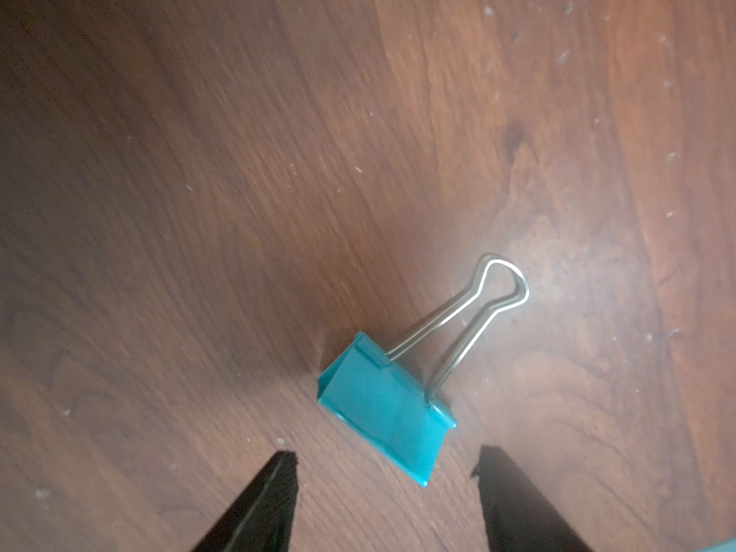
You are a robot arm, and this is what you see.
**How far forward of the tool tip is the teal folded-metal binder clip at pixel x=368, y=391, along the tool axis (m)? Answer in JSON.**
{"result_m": 0.022}

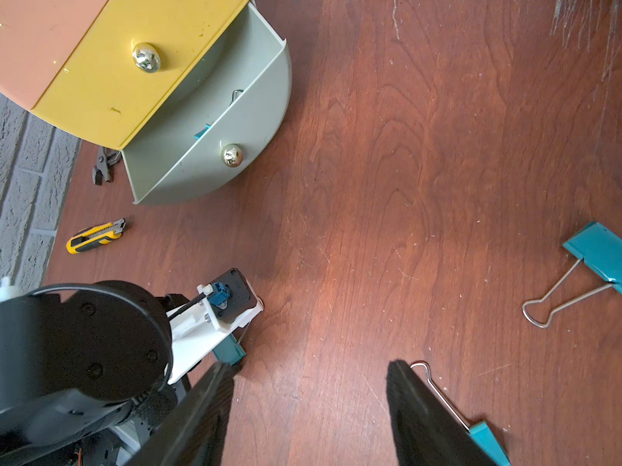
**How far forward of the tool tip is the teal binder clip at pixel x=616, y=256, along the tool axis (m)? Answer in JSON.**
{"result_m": 0.097}

